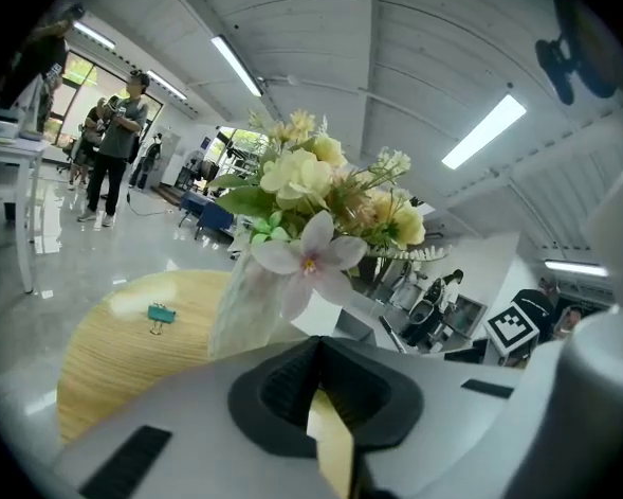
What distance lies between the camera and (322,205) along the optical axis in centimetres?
10.3

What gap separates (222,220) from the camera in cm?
245.5

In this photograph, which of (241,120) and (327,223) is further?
(241,120)

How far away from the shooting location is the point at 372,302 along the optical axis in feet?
9.720

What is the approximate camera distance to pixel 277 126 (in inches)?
5.49

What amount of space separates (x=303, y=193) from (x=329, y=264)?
0.050m

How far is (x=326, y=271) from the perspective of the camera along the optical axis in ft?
0.353

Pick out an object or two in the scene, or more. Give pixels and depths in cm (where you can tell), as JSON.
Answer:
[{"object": "teal binder clip", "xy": [162, 315]}, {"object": "vase", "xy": [251, 304], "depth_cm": 13.8}]

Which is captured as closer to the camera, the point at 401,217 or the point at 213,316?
the point at 401,217

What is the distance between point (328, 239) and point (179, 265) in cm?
197.1

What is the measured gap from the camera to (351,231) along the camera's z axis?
120mm

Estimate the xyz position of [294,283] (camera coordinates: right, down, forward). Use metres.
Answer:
(-0.011, 0.022, 0.100)

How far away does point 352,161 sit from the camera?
296.0 cm

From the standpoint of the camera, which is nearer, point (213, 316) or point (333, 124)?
point (213, 316)

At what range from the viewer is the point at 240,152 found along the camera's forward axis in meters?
3.057

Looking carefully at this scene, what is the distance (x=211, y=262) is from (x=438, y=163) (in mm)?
3646

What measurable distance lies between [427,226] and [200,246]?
5102 mm

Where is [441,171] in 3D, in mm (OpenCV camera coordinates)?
(2120, -1322, 2043)
